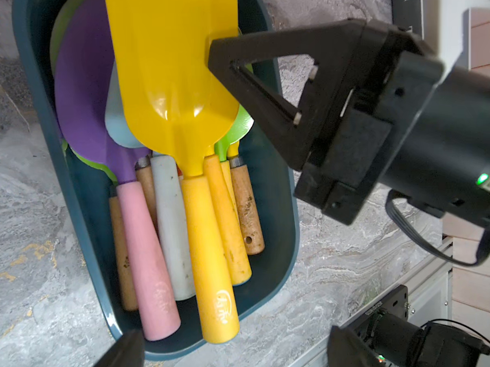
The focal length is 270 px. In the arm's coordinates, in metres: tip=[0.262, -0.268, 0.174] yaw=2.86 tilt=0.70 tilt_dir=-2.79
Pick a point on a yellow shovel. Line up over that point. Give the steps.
Yellow shovel: pixel (171, 10)
Where the gripper would land: (146, 254)
Offset right in the image ≈ 0.002 m
Offset up in the image ≈ 0.129 m
Image right, in the arm's axes = (cos(yaw), sin(yaw)) = (cos(2.86), sin(2.86)) = (-0.961, 0.278)
Image up, in the arm's axes = (-sin(yaw), cos(yaw)) = (-0.278, -0.961)
Move = offset right × image right + offset up × image up = 0.002 × (-0.961, 0.278) + 0.129 × (-0.278, -0.961) = (-0.038, -0.123) m
Target = tip + move = (0.262, -0.268) + (-0.038, -0.123) = (0.224, -0.391) m
Distance to move = √((-0.038)² + (-0.123)²) = 0.129 m
Lined up before moving (within 0.02 m)? 0.129 ≥ 0.02, so no
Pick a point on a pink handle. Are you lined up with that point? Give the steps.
Pink handle: pixel (160, 319)
Where the gripper would land: (146, 254)
Offset right in the image ≈ 0.004 m
Offset up in the image ≈ -0.038 m
Image right, in the arm's axes = (cos(yaw), sin(yaw)) = (cos(2.86), sin(2.86)) = (-0.961, 0.278)
Image up, in the arm's axes = (-sin(yaw), cos(yaw)) = (-0.278, -0.961)
Move = offset right × image right + offset up × image up = 0.004 × (-0.961, 0.278) + (-0.038) × (-0.278, -0.961) = (0.007, 0.038) m
Target = tip + move = (0.262, -0.268) + (0.007, 0.038) = (0.269, -0.230) m
Distance to move = √(0.007² + 0.038²) = 0.039 m
Lined up (within 0.02 m)? 0.039 ≥ 0.02, so no
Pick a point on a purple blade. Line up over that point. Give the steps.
Purple blade: pixel (84, 63)
Where the gripper would land: (146, 254)
Offset right in the image ≈ -0.032 m
Offset up in the image ≈ 0.115 m
Image right, in the arm's axes = (cos(yaw), sin(yaw)) = (cos(2.86), sin(2.86)) = (-0.961, 0.278)
Image up, in the arm's axes = (-sin(yaw), cos(yaw)) = (-0.278, -0.961)
Move = offset right × image right + offset up × image up = -0.032 × (-0.961, 0.278) + 0.115 × (-0.278, -0.961) = (-0.001, -0.119) m
Target = tip + move = (0.262, -0.268) + (-0.001, -0.119) = (0.261, -0.387) m
Distance to move = √((-0.001)² + (-0.119)²) = 0.119 m
Lined up before moving (within 0.02 m)? 0.119 ≥ 0.02, so no
